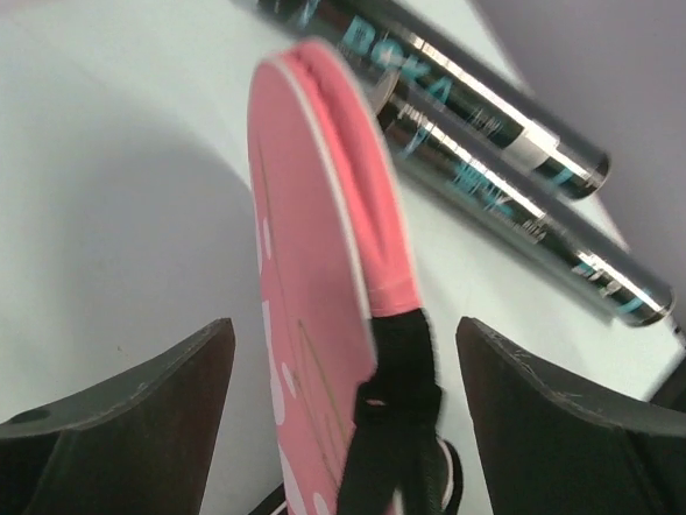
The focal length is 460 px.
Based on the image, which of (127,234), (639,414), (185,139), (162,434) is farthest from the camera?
(185,139)

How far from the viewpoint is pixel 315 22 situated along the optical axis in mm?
376

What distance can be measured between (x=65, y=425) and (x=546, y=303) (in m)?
0.489

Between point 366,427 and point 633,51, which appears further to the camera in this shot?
point 633,51

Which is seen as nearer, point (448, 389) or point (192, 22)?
point (192, 22)

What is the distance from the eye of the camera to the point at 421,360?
0.405ft

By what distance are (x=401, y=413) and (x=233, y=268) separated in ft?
0.793

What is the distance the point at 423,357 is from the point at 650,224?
61.6cm

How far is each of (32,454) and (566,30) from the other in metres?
0.635

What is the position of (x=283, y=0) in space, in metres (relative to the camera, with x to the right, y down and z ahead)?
(-0.048, -0.206, 0.366)

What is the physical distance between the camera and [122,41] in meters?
0.335

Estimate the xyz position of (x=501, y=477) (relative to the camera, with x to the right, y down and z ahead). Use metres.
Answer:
(0.038, 0.053, 0.107)

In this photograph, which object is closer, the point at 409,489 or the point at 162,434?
the point at 162,434

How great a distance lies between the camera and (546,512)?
0.272ft

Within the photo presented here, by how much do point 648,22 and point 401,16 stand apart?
0.296 metres

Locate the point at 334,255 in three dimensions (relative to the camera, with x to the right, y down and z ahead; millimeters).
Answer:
(-2, 0, 139)

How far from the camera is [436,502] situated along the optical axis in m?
0.123

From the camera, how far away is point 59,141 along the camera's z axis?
12.04 inches

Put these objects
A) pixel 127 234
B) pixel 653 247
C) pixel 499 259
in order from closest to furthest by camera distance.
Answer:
pixel 127 234
pixel 499 259
pixel 653 247

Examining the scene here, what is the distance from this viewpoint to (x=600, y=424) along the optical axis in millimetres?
66

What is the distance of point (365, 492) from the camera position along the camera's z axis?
0.131 meters

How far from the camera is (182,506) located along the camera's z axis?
0.339 ft

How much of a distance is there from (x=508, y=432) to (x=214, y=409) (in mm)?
79
